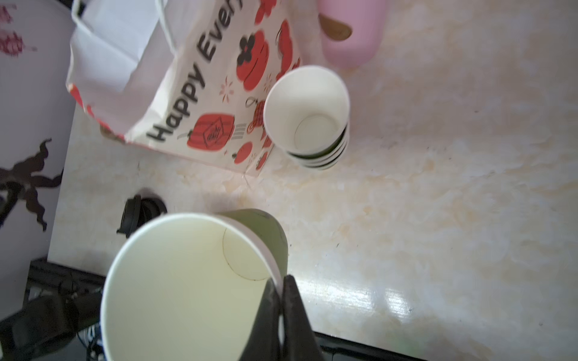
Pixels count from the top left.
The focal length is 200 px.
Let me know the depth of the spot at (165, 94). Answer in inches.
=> Looking through the camera, the spot at (165, 94) is about 5.9 in away.
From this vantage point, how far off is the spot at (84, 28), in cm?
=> The distance between the lens and the spot at (84, 28) is 19.7 cm.
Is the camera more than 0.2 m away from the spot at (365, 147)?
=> yes
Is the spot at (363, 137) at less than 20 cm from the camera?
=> no
